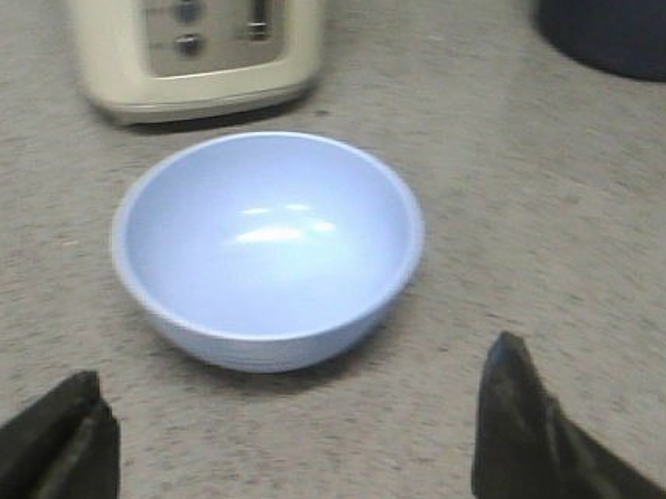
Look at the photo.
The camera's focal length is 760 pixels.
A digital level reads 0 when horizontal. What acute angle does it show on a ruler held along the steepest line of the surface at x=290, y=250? roughly 18 degrees
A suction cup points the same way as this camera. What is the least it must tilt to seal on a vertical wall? roughly 45 degrees
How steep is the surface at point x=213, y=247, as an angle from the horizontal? roughly 35 degrees
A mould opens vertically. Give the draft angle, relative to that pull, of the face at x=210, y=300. roughly 73 degrees
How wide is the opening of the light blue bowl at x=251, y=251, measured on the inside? roughly 12.9 centimetres
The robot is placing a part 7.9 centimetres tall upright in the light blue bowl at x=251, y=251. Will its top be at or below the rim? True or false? false
